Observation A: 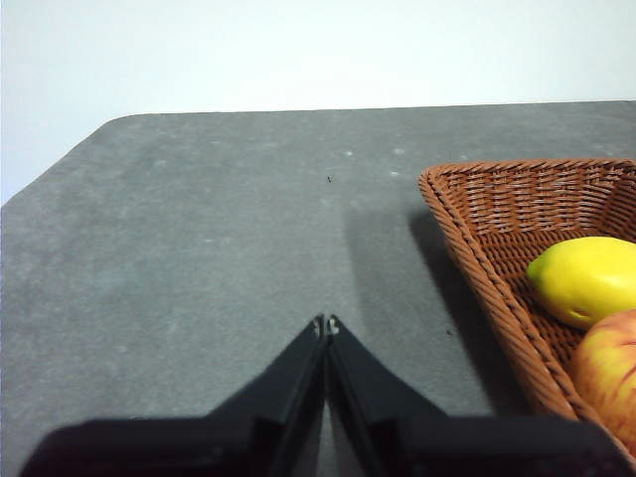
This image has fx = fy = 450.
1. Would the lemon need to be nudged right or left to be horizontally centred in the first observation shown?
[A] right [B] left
B
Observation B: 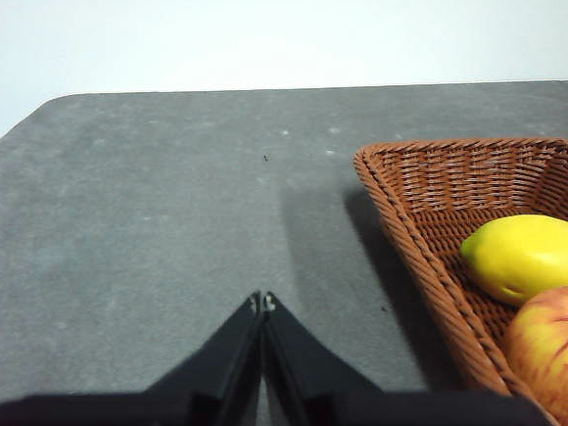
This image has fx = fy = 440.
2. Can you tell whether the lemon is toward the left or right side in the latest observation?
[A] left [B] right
B
